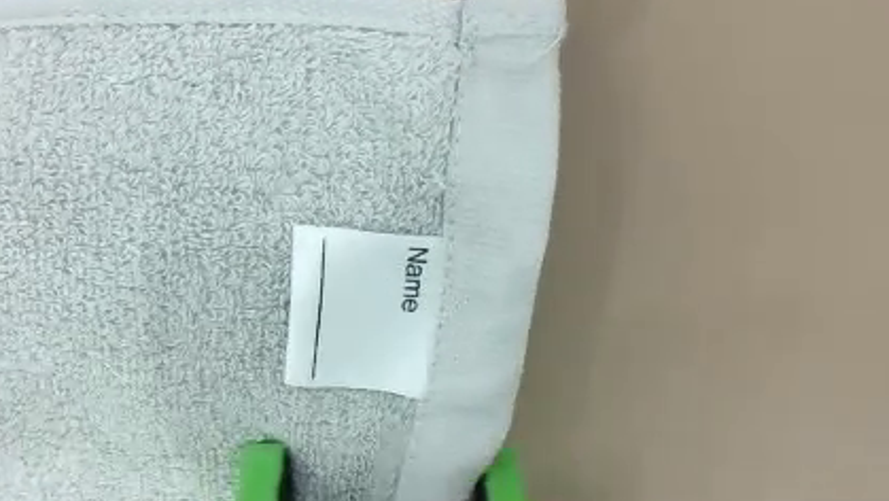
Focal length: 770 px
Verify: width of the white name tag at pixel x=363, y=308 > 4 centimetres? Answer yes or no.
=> no
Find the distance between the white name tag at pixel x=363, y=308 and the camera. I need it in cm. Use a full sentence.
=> The distance between the lens and the white name tag at pixel x=363, y=308 is 14.3 centimetres.
